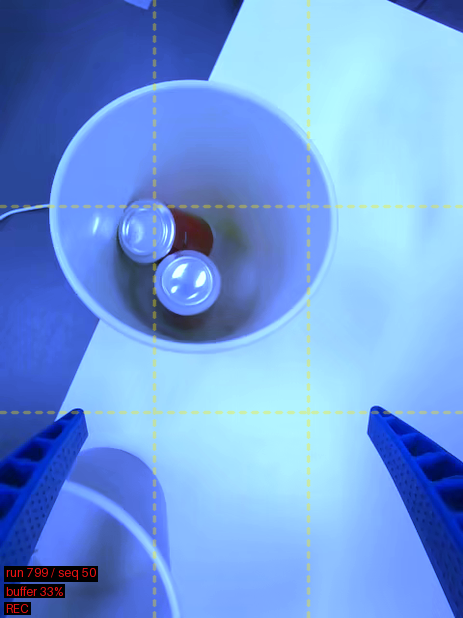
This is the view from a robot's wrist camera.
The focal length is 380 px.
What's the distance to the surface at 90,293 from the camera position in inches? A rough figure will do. 10 inches
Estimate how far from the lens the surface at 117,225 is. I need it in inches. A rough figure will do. 15 inches
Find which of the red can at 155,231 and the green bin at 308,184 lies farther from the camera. the red can
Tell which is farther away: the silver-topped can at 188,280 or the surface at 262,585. the surface at 262,585
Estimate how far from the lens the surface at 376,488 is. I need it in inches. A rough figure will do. 19 inches
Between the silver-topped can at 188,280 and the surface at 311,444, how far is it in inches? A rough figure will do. 11 inches
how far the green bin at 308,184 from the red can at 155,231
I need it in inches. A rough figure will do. 6 inches
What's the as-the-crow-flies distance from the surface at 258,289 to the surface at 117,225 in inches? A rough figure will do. 7 inches
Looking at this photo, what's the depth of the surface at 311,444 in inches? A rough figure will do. 19 inches
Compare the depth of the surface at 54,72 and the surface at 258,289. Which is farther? the surface at 54,72
